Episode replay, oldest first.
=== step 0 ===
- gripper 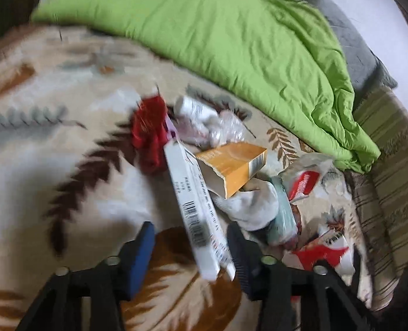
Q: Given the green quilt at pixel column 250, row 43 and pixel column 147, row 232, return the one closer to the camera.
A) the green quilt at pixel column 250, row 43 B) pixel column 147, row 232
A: B) pixel column 147, row 232
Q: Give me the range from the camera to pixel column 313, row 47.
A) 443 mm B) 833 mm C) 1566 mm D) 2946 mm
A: A) 443 mm
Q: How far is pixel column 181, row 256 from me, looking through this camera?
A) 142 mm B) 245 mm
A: A) 142 mm
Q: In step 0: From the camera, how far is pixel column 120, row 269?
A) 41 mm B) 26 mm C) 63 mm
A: C) 63 mm
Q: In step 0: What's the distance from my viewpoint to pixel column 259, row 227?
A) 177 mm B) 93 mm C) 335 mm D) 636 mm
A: A) 177 mm
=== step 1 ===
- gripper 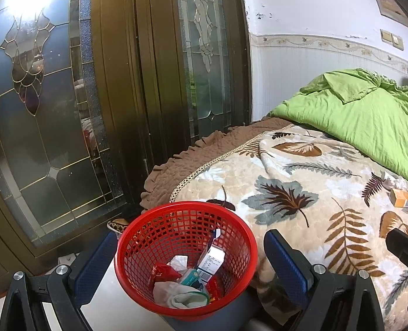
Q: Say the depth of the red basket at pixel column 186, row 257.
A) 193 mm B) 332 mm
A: B) 332 mm
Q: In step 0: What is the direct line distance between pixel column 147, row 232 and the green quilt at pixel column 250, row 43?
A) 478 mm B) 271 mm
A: A) 478 mm
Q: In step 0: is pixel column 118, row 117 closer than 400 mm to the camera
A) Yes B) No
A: A) Yes
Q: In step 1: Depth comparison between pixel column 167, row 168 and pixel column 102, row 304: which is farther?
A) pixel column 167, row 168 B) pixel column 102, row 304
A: A) pixel column 167, row 168
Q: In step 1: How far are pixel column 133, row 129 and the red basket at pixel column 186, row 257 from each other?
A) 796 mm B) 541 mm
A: B) 541 mm
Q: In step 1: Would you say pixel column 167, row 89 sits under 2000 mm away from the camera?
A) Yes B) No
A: A) Yes
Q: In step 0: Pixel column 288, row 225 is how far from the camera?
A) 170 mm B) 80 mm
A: A) 170 mm
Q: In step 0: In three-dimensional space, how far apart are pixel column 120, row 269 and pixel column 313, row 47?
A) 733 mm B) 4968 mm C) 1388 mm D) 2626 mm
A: A) 733 mm
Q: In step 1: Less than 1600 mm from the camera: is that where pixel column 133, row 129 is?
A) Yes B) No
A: A) Yes
